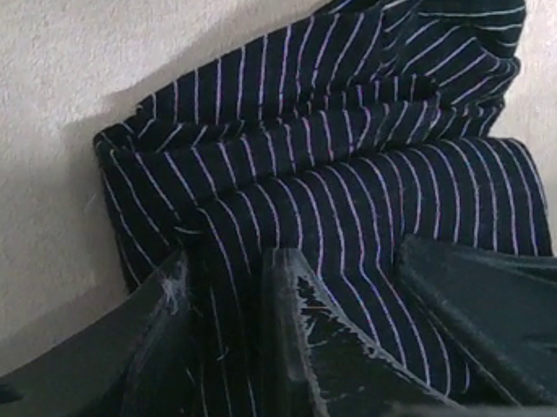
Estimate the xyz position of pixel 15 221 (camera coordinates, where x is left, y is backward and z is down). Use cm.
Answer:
(5.2, -13.8, 0.2)

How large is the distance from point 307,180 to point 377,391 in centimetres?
8.4

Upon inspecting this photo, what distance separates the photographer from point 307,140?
0.16m

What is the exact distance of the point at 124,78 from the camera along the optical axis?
5.66 inches

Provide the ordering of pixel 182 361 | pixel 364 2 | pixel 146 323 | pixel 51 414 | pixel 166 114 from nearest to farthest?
pixel 51 414 → pixel 146 323 → pixel 182 361 → pixel 166 114 → pixel 364 2

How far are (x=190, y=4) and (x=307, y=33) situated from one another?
0.095ft

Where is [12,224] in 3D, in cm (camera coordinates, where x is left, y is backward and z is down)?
(5.3, -13.8, 0.3)

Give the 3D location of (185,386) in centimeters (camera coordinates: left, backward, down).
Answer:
(1.7, -13.5, 3.3)

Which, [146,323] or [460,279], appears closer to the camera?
[146,323]

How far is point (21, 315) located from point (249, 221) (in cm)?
5.0

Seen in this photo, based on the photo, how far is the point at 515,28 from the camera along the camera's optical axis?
18.7 cm

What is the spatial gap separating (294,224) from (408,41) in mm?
58

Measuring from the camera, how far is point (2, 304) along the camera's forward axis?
141mm

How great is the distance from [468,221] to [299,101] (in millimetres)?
52

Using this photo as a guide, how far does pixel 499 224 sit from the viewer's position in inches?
7.02

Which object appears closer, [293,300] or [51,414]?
[51,414]

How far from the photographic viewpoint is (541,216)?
0.18 m

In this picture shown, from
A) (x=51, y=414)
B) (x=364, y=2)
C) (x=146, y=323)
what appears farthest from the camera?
(x=364, y=2)

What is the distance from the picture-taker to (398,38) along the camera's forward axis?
17.2 cm

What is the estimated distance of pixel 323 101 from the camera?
16.6 centimetres

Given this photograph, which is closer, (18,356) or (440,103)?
(18,356)

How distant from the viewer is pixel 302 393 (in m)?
0.08

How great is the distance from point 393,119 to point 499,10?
0.04 metres
